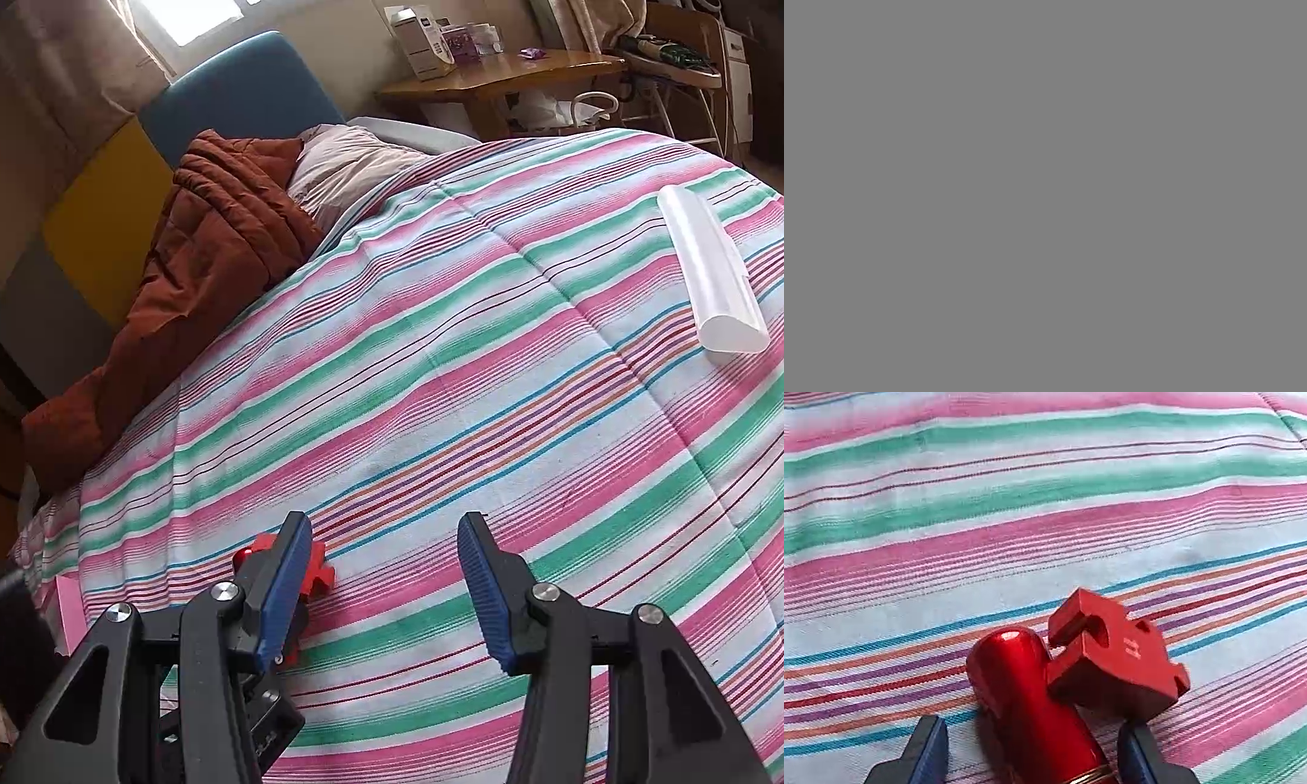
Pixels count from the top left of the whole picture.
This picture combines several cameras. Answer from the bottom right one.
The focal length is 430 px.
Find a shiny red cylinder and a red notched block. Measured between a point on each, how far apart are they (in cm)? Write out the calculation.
Shiny red cylinder: pixel (1049, 749), depth ≈ 10.3 cm
Red notched block: pixel (1115, 658), depth ≈ 10.8 cm
Gap in the image plane ≈ 2.8 cm
Depth gap = 10.8 − 10.3 = 0.5 cm
Total distance = √(gap in the image plane² + depth gap²) = √(2.8² + 0.5²) = 2.8 cm
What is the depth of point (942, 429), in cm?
18.8
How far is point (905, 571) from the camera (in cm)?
14.9
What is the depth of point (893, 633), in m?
0.137
